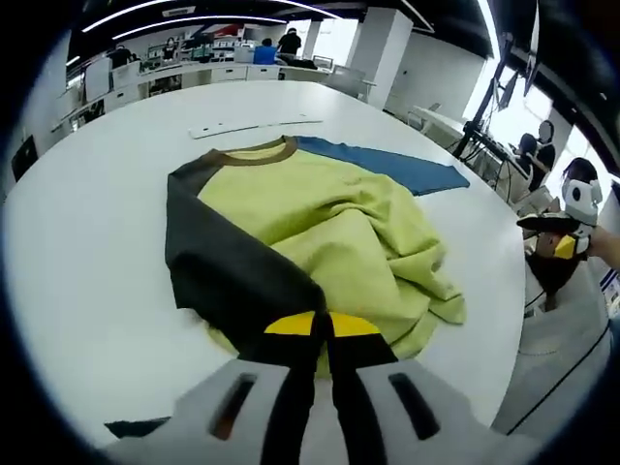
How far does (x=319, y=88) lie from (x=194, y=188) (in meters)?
0.835

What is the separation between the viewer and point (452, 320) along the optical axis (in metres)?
0.156

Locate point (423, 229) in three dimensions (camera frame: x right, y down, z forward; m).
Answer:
(0.097, 0.001, 0.173)

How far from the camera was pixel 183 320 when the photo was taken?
114mm

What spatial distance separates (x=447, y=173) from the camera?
1.352 feet

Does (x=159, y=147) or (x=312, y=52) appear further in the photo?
(x=312, y=52)

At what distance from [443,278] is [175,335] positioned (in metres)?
0.225

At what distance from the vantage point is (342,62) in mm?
3689

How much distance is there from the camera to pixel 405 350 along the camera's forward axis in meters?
0.122

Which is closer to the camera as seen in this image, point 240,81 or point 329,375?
point 329,375

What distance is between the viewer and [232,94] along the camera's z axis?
0.500 m

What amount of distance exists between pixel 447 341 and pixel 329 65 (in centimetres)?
465.0

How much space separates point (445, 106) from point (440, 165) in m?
4.411

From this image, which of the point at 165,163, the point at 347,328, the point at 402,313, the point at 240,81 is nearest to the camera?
the point at 347,328

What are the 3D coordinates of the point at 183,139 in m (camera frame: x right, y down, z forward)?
(-0.235, -0.152, 0.273)

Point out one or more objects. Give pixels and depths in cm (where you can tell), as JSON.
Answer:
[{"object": "thin pale strip", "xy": [254, 126], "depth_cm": 34.2}, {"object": "garment", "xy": [320, 228], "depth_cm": 17.6}, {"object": "round white tabletop", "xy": [87, 252]}]

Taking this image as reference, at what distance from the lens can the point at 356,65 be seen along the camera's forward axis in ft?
10.344

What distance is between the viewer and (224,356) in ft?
0.352
